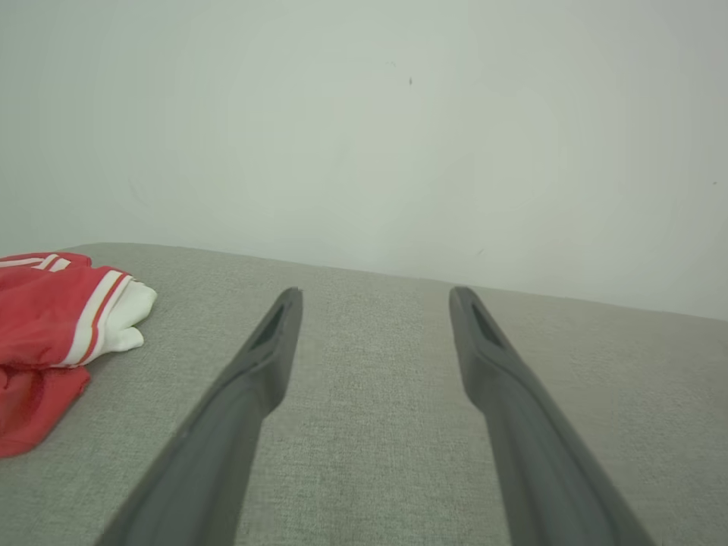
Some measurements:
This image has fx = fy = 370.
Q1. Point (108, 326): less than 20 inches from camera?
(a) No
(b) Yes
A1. (b)

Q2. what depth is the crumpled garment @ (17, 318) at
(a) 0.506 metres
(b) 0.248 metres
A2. (b)

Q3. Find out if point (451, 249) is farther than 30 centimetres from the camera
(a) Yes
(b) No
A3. (a)

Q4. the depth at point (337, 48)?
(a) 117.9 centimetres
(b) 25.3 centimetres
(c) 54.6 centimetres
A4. (c)

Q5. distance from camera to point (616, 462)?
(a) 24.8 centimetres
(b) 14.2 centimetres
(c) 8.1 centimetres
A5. (a)

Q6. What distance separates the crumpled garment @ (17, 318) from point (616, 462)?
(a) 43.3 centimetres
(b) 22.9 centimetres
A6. (a)

